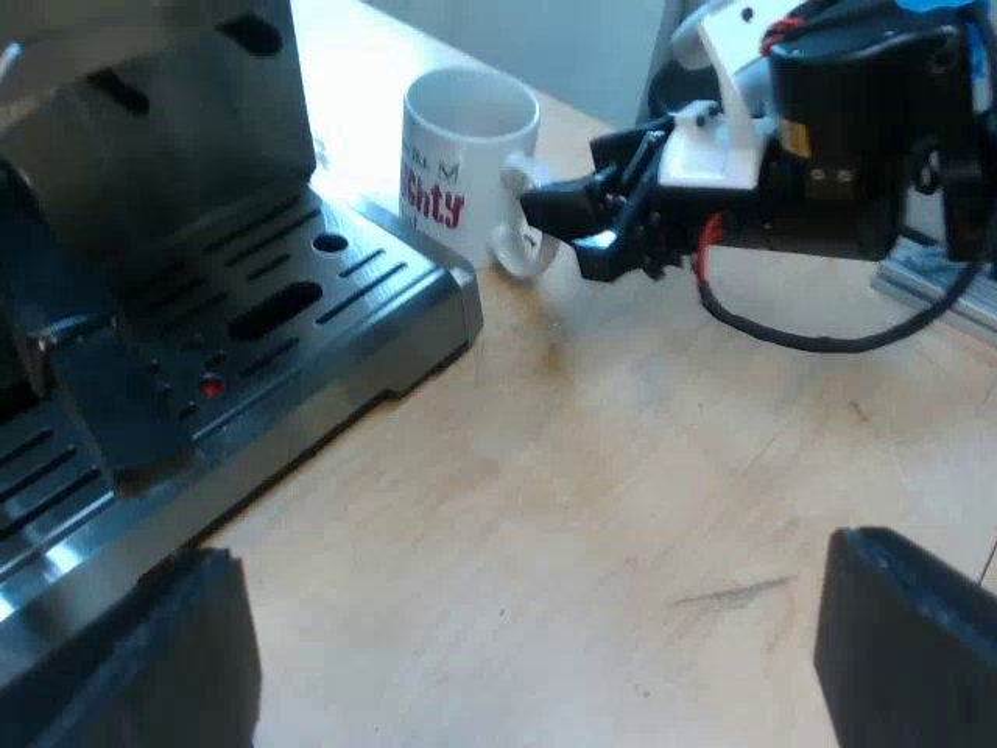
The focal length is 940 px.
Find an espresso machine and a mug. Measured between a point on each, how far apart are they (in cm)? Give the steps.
Espresso machine: pixel (206, 315), depth ~ 45.5 cm
Mug: pixel (472, 117), depth ~ 59.6 cm
Difference in the image plane ~ 18.3 cm
Depth difference = 59.6 - 45.5 = 14.1 cm
Straight-line distance = sqrt(difference in the image plane**2 + depth difference**2) = sqrt(18.3**2 + 14.1**2) = 23.1 cm
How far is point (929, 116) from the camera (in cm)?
35.7
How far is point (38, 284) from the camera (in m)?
0.256
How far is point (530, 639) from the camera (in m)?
0.422
